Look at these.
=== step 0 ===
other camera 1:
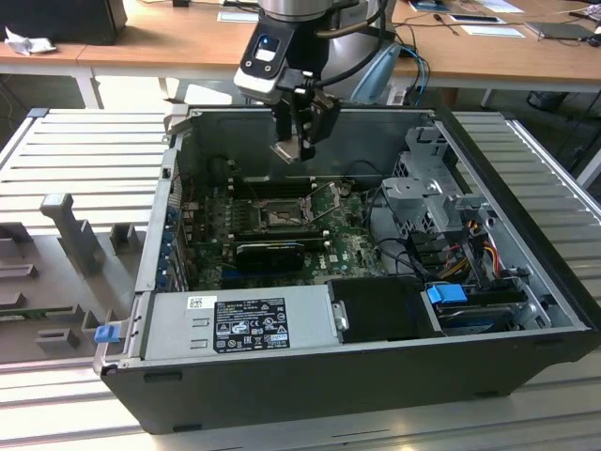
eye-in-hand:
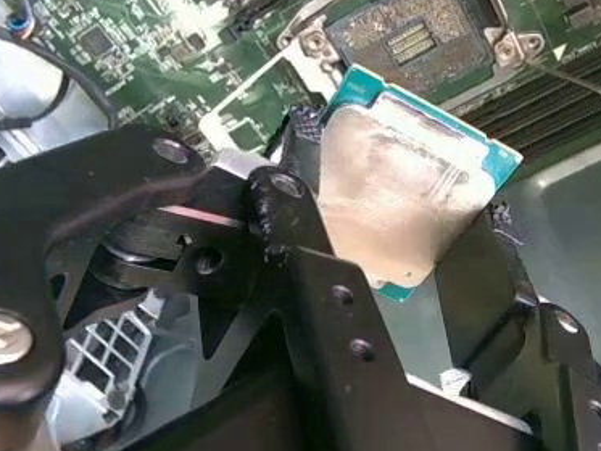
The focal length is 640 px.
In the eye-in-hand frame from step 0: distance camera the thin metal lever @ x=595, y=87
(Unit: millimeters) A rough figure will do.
Roughly 283 mm from the viewpoint.
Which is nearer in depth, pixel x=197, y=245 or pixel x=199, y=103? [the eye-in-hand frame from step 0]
The closer one is pixel x=197, y=245.
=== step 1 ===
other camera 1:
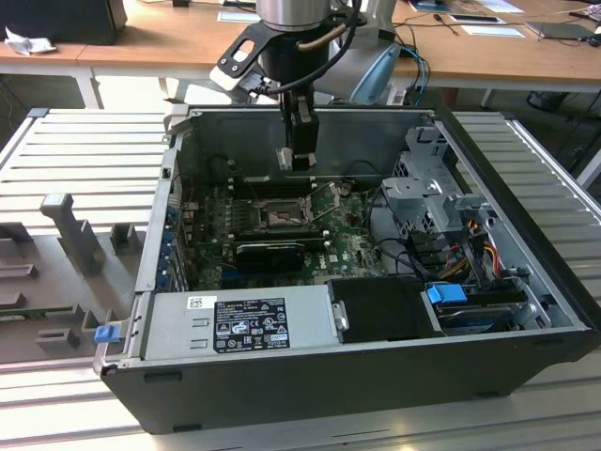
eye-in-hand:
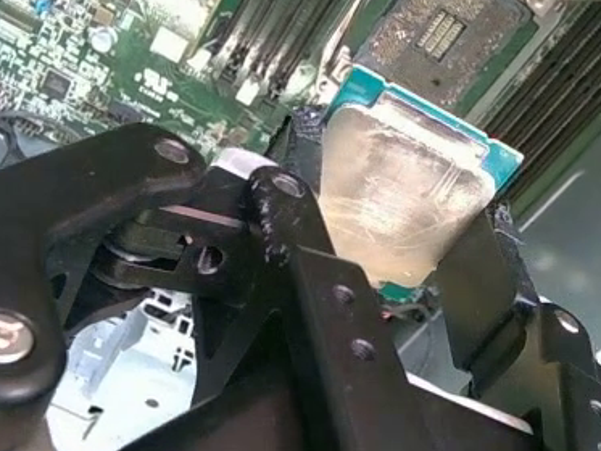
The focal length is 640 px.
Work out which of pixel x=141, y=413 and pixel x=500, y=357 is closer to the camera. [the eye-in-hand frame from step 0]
The closer one is pixel x=500, y=357.
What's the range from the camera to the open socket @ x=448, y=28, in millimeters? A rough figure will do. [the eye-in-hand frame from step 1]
263 mm, roughly.
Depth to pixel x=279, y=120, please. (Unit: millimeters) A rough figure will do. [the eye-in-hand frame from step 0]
It's roughly 309 mm from the lens.
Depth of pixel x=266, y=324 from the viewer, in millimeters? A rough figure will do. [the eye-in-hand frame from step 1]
Its depth is about 93 mm.
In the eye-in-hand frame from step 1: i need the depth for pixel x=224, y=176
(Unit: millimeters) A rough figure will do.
Roughly 117 mm.
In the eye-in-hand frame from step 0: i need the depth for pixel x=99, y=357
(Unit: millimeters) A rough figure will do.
Estimated at 332 mm.
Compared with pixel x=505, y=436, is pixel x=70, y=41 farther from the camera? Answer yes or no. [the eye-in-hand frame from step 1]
Yes.
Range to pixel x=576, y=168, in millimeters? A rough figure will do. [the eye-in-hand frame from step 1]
Somewhere near 294 mm.
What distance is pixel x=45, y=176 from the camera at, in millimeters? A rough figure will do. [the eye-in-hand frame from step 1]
Depth: 87 mm.
